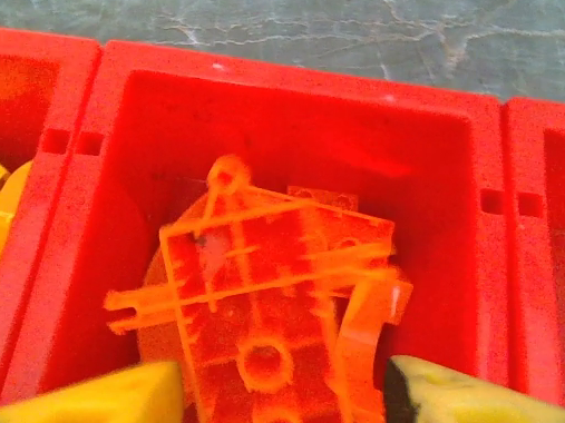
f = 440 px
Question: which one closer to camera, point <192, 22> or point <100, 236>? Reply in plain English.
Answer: Point <100, 236> is closer.

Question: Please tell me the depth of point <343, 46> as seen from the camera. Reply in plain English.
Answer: The camera is 23.0 cm from point <343, 46>.

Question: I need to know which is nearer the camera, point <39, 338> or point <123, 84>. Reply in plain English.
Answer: Point <39, 338> is closest.

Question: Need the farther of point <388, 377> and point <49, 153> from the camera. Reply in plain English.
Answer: It's point <49, 153>.

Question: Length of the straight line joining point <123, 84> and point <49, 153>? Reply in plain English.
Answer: Just about 2.8 cm.

